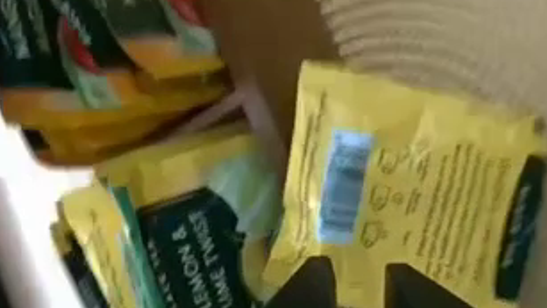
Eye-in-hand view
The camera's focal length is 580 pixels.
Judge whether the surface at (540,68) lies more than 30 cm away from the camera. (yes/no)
no
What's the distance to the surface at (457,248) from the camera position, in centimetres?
roughly 15.8 cm
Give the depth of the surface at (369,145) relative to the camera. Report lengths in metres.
roughly 0.155 m
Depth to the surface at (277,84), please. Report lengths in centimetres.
roughly 17.4 cm
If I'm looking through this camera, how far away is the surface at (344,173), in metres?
roughly 0.156 m
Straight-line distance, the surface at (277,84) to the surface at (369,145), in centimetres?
roughly 3.6 cm
